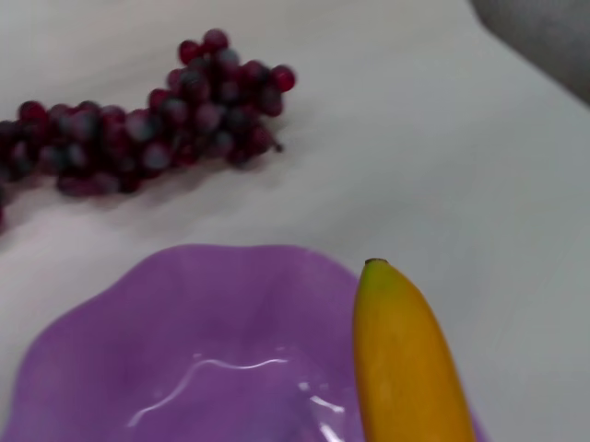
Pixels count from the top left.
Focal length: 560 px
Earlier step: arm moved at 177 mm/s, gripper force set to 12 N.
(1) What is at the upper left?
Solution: A bunch of dark red grapes
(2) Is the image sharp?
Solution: No, the image is somewhat blurry, especially in the background.
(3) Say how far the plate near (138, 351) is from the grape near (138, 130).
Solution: about 0.124 meters
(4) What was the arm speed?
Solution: The arm moved at 177 mm/s.
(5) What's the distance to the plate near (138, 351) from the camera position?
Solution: about 0.279 meters
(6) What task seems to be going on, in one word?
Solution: Placing
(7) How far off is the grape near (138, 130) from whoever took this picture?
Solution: about 0.319 meters
